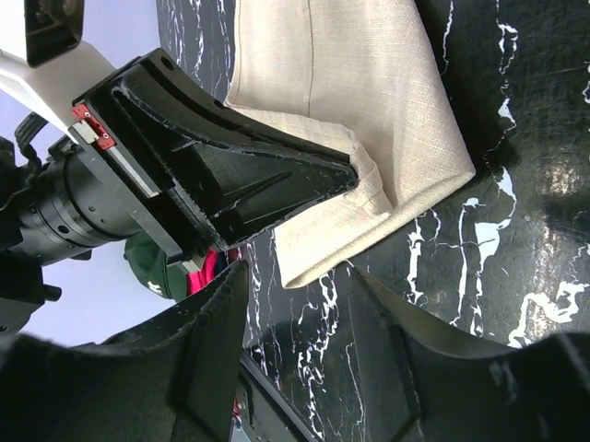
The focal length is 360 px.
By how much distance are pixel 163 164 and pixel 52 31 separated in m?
0.07

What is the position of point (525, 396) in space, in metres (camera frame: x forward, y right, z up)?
(0.037, 0.024, -0.018)

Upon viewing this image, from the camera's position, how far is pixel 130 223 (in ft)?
0.63

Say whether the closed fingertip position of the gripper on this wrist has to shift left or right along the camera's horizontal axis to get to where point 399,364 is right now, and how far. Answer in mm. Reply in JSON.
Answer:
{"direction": "right", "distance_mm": 22}

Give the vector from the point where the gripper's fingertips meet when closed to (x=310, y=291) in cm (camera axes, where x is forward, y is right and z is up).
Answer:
(19.9, 1.3, -4.5)

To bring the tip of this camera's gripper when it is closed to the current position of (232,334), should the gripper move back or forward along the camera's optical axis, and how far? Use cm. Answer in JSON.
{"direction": "back", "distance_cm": 3.4}

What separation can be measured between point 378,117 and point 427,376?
18.9 centimetres

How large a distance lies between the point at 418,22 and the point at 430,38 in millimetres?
13

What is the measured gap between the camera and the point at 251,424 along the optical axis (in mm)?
559

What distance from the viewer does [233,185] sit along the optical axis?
0.18m

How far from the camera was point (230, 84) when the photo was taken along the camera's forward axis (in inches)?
17.07

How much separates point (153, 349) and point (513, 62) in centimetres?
18.3

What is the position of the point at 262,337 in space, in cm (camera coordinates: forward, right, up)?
(47.2, -4.8, -14.8)

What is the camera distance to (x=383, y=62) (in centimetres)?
20.9

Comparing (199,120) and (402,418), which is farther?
(199,120)

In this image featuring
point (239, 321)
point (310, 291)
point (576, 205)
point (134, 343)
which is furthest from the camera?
point (310, 291)

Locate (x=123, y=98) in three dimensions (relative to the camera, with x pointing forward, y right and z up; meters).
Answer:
(0.149, -0.073, 0.053)

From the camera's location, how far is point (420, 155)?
0.18m

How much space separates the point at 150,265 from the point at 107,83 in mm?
615

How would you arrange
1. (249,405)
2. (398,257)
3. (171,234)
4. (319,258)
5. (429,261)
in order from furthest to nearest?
(249,405) → (319,258) → (398,257) → (429,261) → (171,234)

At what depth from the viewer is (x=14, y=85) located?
0.14 meters

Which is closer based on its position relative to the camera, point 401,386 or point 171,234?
point 401,386

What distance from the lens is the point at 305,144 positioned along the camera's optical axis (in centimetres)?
18.8

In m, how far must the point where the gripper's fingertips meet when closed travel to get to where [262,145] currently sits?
0.07

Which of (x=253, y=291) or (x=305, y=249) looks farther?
(x=253, y=291)

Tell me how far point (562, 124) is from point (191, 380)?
16.8 cm

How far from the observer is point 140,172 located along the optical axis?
6.25 inches
